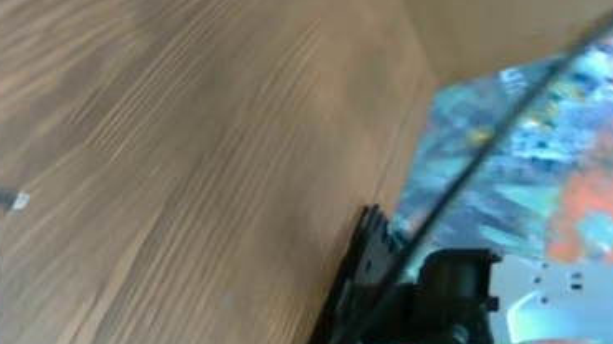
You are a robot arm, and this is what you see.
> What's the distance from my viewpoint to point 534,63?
about 90.2 cm
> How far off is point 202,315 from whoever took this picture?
about 41.1 cm
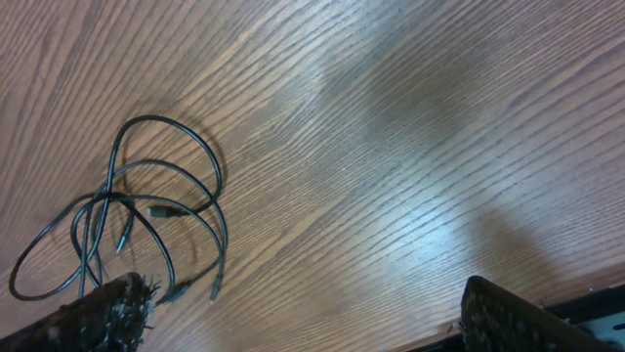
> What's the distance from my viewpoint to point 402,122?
about 26.0 cm
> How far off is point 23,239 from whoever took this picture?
about 41.6 cm
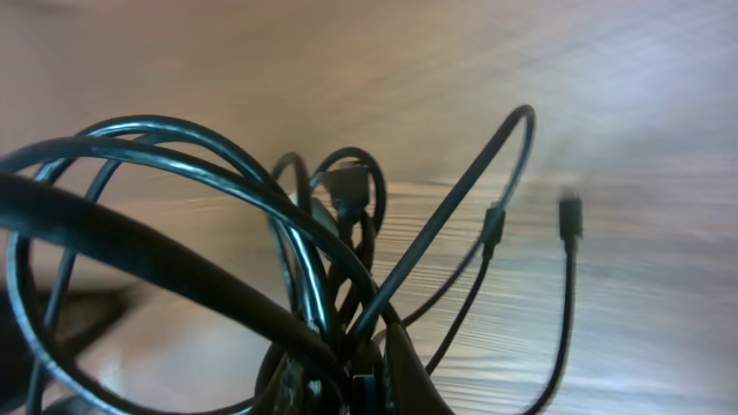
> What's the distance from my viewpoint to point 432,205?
about 35.6 cm
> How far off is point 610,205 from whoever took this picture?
about 28.0 cm
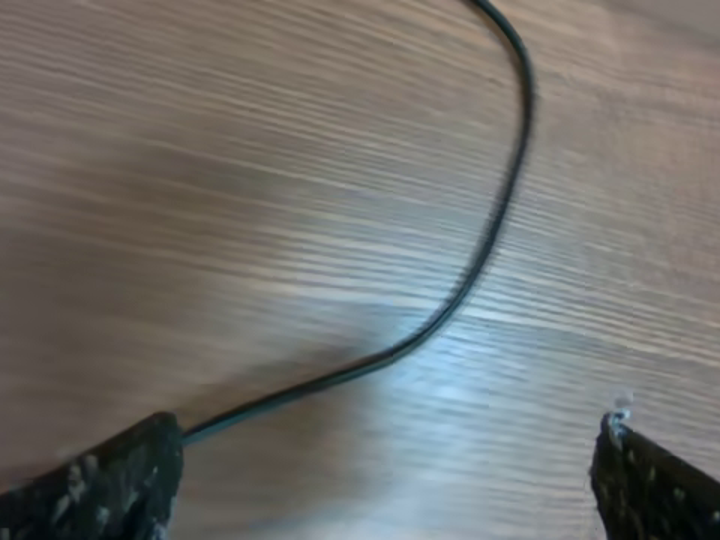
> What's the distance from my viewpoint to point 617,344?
about 21.1 cm
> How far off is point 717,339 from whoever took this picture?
about 21.9 cm
